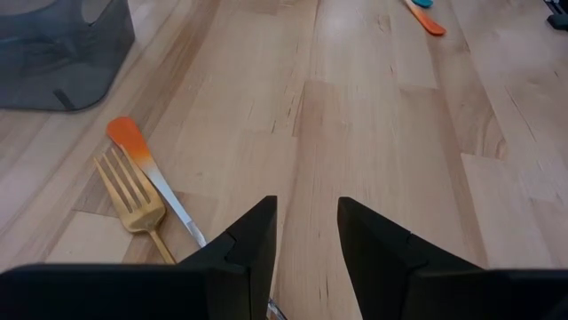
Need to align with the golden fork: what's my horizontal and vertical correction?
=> 10.4 centimetres to the left; 4.0 centimetres down
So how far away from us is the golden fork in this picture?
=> 18.4 centimetres
